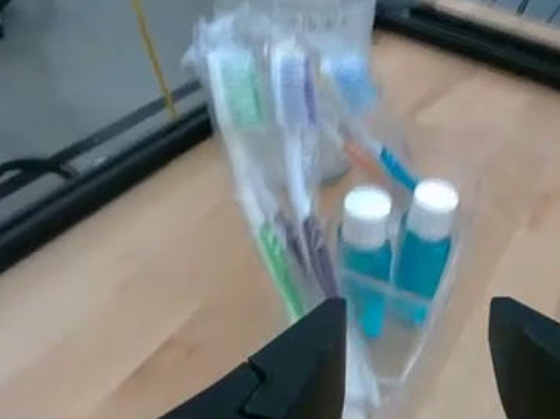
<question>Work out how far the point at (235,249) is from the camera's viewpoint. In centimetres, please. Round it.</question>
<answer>roughly 35 cm</answer>
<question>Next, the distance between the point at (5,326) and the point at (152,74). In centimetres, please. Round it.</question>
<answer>roughly 205 cm</answer>
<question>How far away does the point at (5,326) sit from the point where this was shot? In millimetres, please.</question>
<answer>roughly 308 mm</answer>
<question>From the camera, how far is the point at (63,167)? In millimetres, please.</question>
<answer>roughly 1396 mm</answer>
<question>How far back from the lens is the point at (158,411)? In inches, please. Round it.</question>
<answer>roughly 10 in</answer>
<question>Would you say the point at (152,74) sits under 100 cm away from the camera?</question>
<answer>no</answer>
